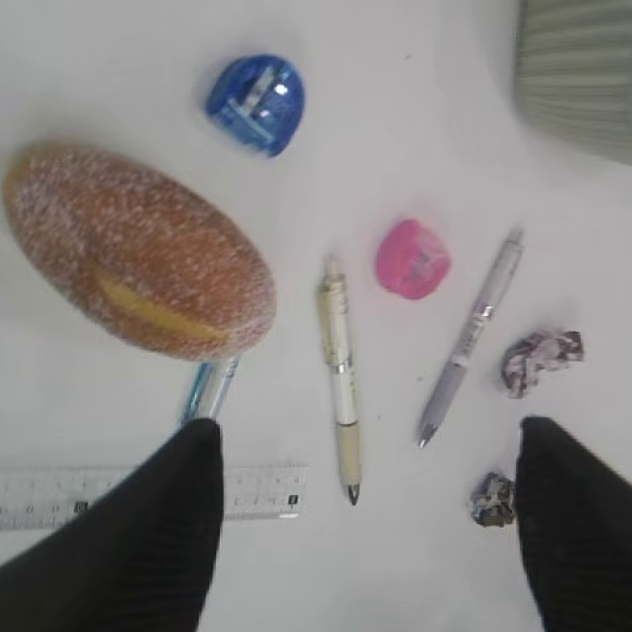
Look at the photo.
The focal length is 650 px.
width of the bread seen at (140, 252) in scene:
0.056 meters
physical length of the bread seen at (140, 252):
0.112 meters
